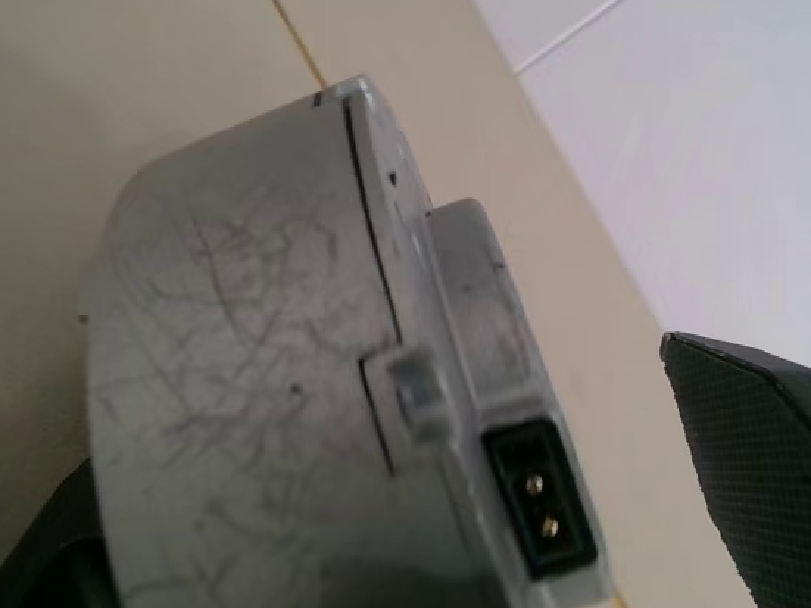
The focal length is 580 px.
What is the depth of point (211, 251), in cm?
6.1
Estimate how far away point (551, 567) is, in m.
0.06
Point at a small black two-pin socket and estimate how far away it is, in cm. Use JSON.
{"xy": [540, 501], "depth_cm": 6.2}
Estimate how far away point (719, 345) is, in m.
0.09
